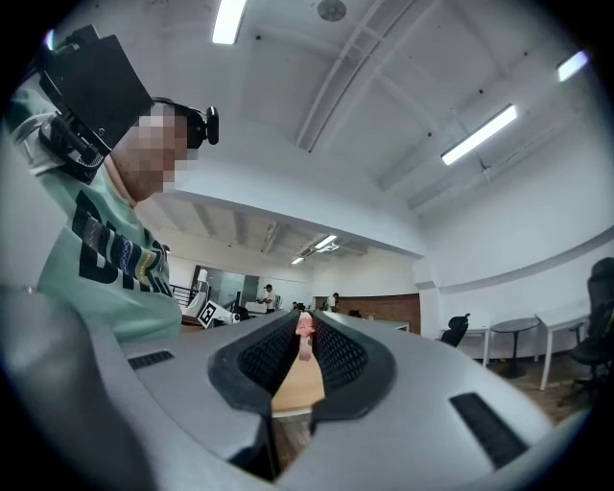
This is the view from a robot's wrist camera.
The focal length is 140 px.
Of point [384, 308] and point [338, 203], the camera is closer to point [338, 203].
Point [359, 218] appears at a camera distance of 2.03m.
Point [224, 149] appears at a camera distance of 1.55m.
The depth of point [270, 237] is 5.12m.
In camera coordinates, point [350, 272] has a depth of 4.97m.
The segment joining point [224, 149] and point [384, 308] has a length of 4.74m.
